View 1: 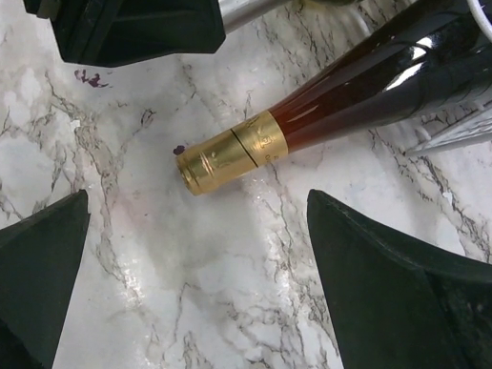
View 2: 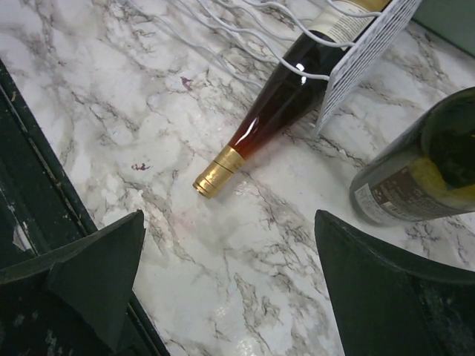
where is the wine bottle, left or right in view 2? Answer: right
